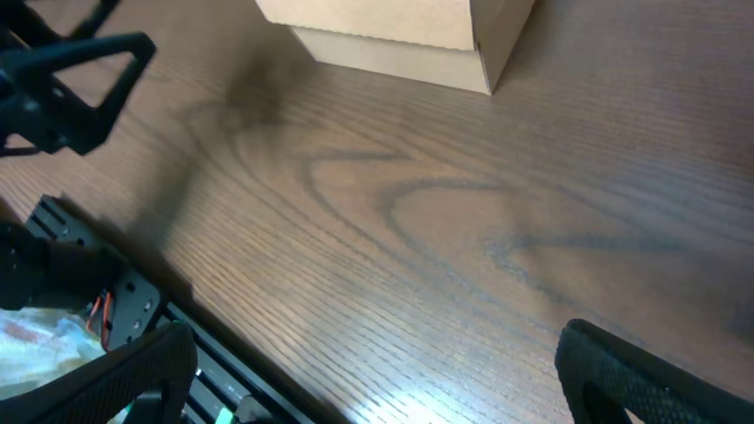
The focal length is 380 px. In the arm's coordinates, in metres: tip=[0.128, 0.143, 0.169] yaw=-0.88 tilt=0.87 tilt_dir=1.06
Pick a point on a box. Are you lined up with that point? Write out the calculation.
Box: pixel (438, 41)
Going straight down, the gripper lands at: (483, 355)
Gap right in the image: about 0.001 m
Gap up in the image: about 0.197 m
Image right, in the arm's axes = (cos(yaw), sin(yaw)) = (cos(-0.88), sin(-0.88)) = (0.637, -0.771)
Image up, in the arm's axes = (-sin(yaw), cos(yaw)) = (0.771, 0.637)
Move = gap right * image right + gap up * image up = 0.001 * (0.637, -0.771) + 0.197 * (0.771, 0.637) = (0.153, 0.125) m
New position = tip + move = (0.128, 0.143) + (0.153, 0.125) = (0.281, 0.268) m
Distance to move = sqrt(0.153^2 + 0.125^2) = 0.198 m
Lined up (within 0.02 m)? 0.198 >= 0.02, so no
